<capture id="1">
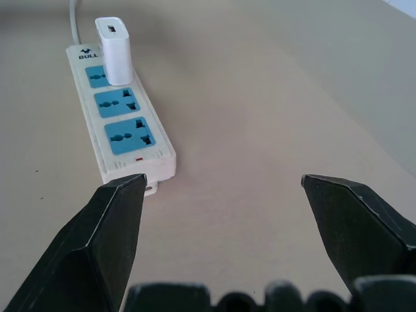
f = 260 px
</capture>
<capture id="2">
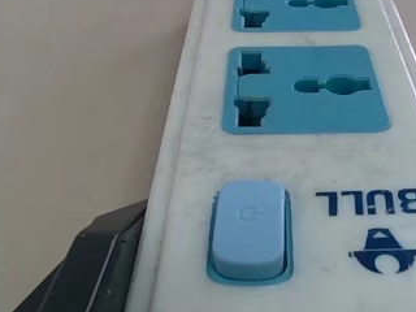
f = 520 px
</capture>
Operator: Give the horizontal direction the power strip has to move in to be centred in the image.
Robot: left
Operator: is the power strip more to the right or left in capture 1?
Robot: left
